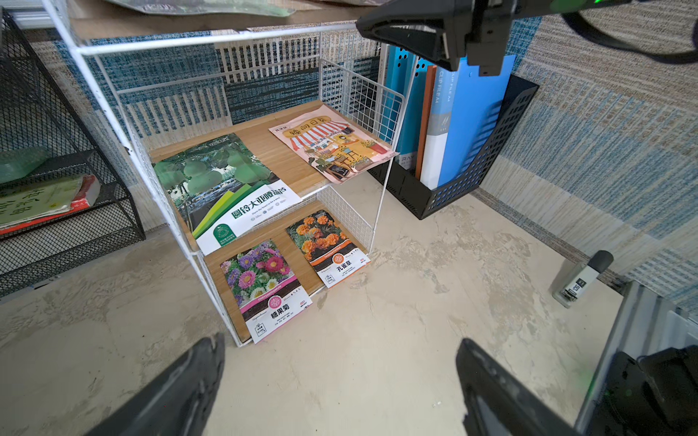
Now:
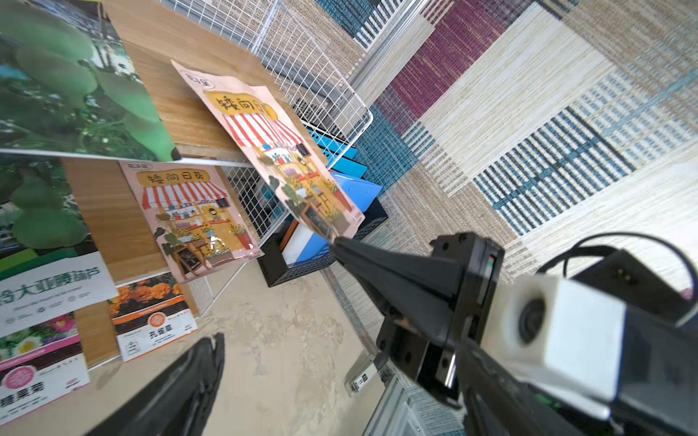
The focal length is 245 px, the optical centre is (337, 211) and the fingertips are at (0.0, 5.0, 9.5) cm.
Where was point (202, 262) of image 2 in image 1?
[349, 169]
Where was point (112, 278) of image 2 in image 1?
[294, 192]
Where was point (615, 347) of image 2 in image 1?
out of view
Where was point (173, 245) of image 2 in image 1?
[323, 165]
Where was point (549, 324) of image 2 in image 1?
out of view
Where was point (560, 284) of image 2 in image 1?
out of view
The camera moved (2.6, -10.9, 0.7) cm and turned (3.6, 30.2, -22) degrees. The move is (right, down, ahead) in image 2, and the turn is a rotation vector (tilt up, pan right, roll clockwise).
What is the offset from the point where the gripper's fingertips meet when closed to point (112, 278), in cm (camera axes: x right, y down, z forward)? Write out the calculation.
In image 1: (294, 192)
Lens distortion: small
With the camera's turn undone = (294, 192) rotated by (-3.6, -30.2, 22) degrees = (147, 156)
Shift in y = 156 - 278 = -122 px
Pixels from centre = 156 - 211 = -55 px
Depth = (focal length * move down - pixels from centre * move ahead) / shift = (245 * (-10.9) - (-55) * 0.7) / (-122) = (-2670.5 - (-38.5)) / (-122) = -2632 / (-122) = 21.6 cm
Right of the camera: about -19.9 cm
Down from the camera: about 5.6 cm
Offset = (right, down, depth) - fingertips = (-19.9, 5.6, 21.6) - (0.0, 5.0, 9.5) = (-19.9, 0.6, 12.1) cm
Would the fingertips close on that exact spot? no
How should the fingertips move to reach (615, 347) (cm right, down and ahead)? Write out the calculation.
In image 1: out of view, so can't triangulate
Depth by eye: about 7.7 cm
Right of the camera: about 8.8 cm
Down from the camera: about 4.0 cm
Offset = (right, down, depth) - fingertips = (8.8, 4.0, 7.7) - (0.0, 5.0, 9.5) = (8.8, -1.0, -1.8) cm
Would the fingertips close on that exact spot? no
